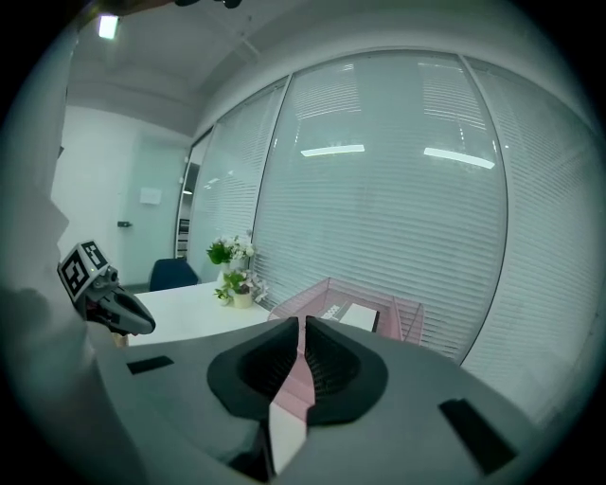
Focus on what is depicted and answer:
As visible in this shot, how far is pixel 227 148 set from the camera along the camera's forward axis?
3.446ft

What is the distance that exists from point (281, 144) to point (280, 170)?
0.174 m

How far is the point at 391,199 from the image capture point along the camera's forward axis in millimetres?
437

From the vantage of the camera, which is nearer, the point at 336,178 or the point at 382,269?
the point at 382,269

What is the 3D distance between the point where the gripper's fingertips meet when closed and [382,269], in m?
0.444

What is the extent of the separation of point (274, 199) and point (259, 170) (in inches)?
9.21

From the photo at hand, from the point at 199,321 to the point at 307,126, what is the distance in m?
1.043

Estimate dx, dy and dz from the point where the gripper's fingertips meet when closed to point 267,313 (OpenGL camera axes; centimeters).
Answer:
(-17.1, -29.7, -54.7)

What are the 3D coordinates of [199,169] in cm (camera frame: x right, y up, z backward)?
(-125.0, 87.9, -137.9)

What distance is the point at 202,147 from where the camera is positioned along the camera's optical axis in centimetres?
165.0

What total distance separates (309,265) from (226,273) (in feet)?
1.394

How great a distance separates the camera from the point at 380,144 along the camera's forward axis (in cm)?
45.0

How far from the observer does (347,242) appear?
51.6cm

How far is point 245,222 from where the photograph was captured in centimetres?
82.0

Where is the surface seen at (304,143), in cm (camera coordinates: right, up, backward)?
(0.4, 49.1, -62.6)

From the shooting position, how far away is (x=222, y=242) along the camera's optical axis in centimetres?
65.4

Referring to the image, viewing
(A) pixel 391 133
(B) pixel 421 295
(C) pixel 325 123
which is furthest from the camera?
(C) pixel 325 123

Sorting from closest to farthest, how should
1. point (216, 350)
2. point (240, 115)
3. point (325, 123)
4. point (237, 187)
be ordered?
point (216, 350), point (325, 123), point (237, 187), point (240, 115)

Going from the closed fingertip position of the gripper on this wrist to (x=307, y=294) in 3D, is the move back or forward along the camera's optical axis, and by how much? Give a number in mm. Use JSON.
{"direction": "forward", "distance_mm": 270}

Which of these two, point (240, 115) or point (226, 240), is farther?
point (240, 115)

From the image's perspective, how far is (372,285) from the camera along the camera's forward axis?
46.4cm

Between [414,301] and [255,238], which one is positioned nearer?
[414,301]

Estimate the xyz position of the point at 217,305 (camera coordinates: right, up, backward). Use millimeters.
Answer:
(-429, -315, -614)

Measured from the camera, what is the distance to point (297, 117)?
65.5cm

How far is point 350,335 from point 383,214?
0.475 m

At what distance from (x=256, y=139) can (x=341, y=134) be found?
24.67 inches

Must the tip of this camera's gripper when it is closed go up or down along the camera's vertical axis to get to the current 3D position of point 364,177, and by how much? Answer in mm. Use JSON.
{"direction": "up", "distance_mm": 296}
